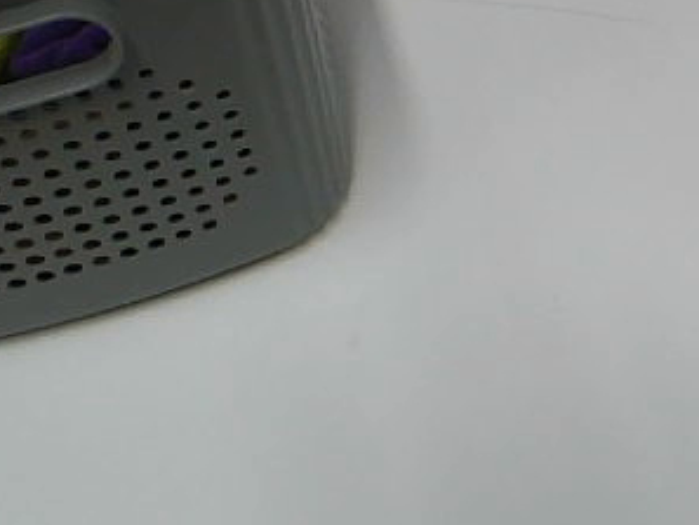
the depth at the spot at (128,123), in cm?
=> roughly 36.6 cm
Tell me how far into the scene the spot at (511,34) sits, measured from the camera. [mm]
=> roughly 501 mm
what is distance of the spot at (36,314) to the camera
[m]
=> roughly 0.436 m
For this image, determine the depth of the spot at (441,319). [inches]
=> roughly 16.6 in
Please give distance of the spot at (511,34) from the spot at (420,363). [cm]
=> roughly 16.8 cm
